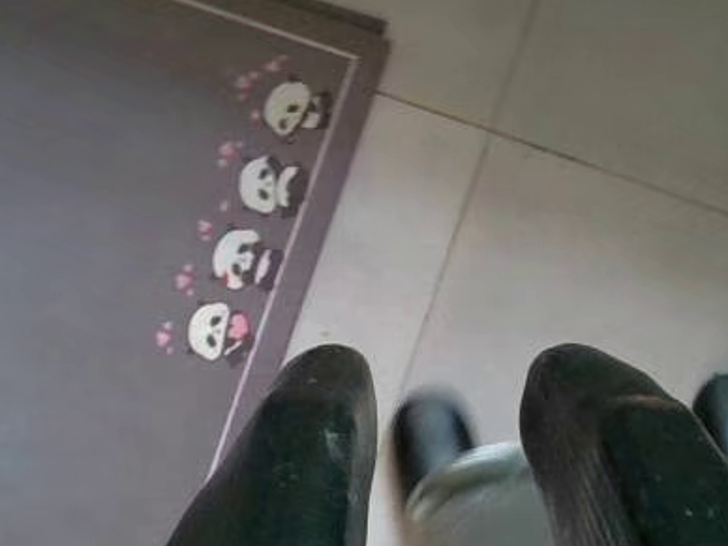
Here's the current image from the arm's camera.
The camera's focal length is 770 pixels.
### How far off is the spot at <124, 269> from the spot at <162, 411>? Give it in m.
Roughly 0.123 meters

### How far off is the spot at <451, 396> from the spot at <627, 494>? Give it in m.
Roughly 0.583 meters

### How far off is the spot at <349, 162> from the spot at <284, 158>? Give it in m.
Roughly 0.055 meters

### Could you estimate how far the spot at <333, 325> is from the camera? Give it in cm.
Roughly 64.3 centimeters

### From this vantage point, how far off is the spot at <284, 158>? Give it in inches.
Roughly 25.5 inches

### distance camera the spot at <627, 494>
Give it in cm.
Roughly 6.2 centimeters

